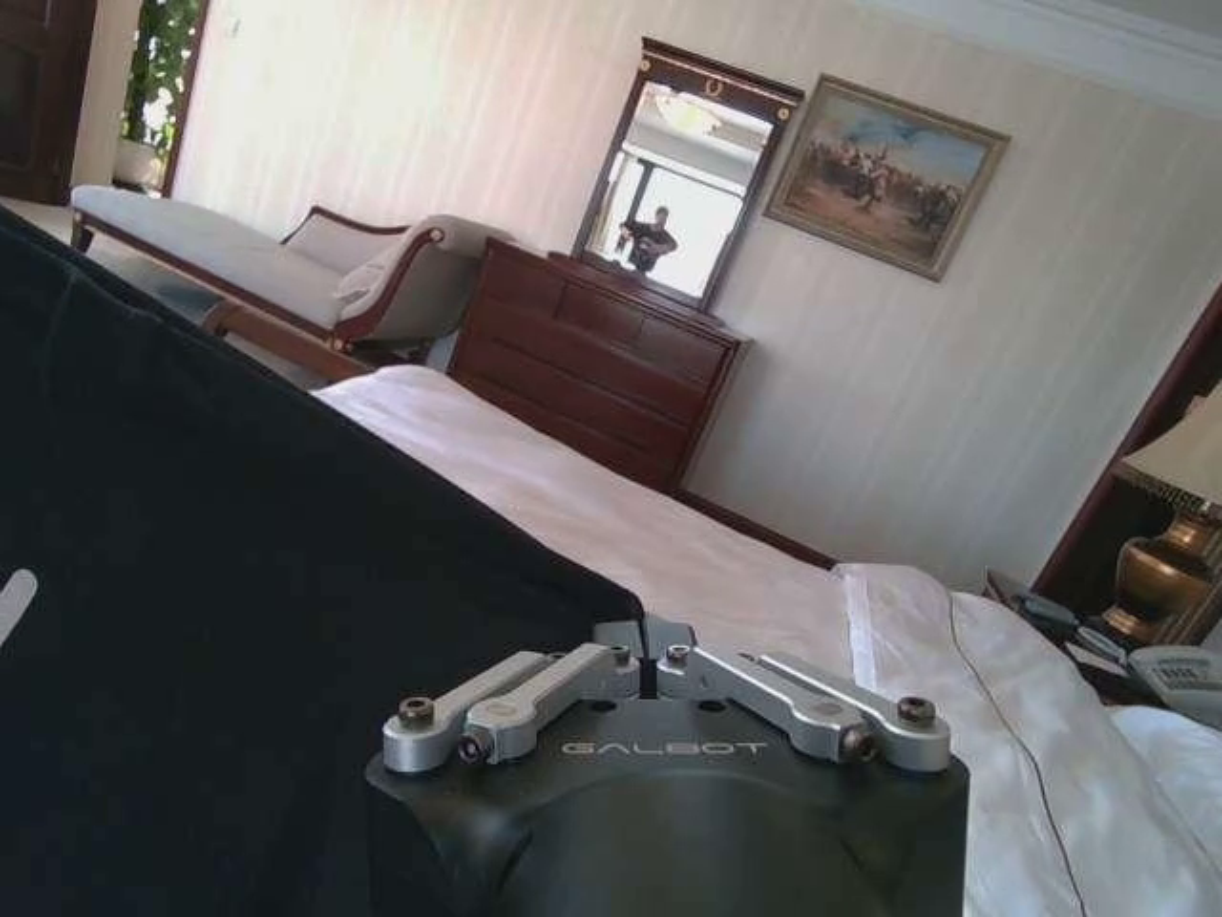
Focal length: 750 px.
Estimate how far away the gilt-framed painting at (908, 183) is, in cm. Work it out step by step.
Actual size ≈ 79.7 cm
Endpoints: (796, 141), (974, 209)
Size in the image = √((974 - 796)² + (209 - 141)²) = 191 px
Distance from the camera = focal length · actual size / size in the image = 750 · 79.7 / 191 = 313.0 cm
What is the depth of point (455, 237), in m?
3.031
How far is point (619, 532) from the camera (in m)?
1.323
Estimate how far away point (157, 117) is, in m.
4.903
